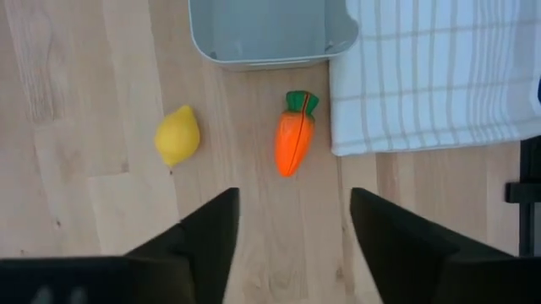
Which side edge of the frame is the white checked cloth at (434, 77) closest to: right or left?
Right.
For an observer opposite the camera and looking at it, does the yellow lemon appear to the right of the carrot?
Yes.
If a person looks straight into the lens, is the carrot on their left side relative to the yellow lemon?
Yes.
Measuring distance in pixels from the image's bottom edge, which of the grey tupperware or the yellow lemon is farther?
The grey tupperware.
